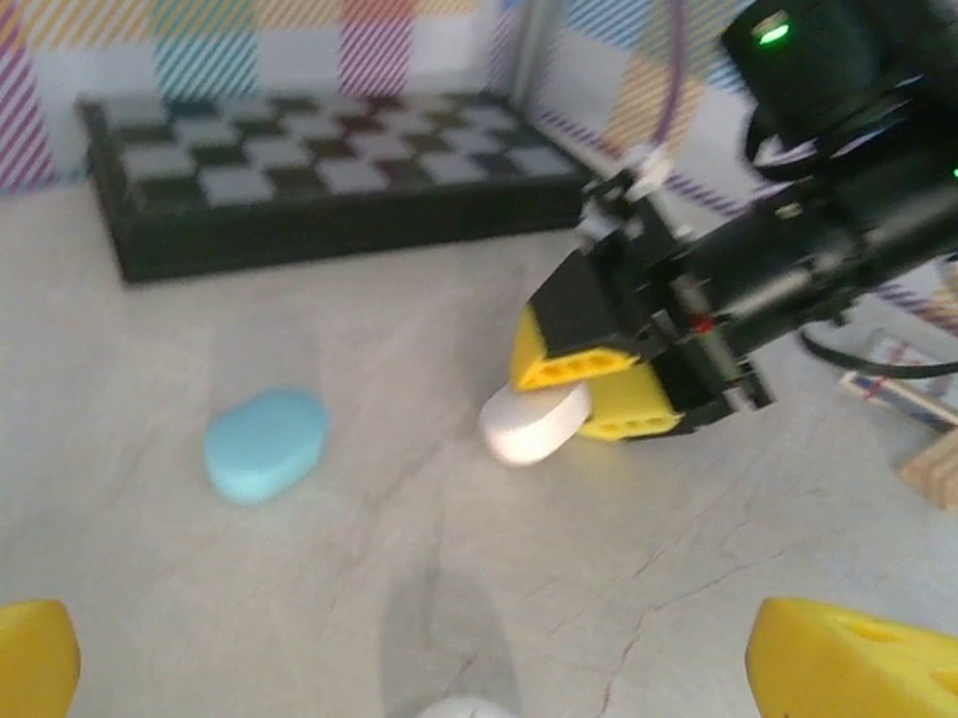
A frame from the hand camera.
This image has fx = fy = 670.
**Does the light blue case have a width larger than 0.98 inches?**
Yes

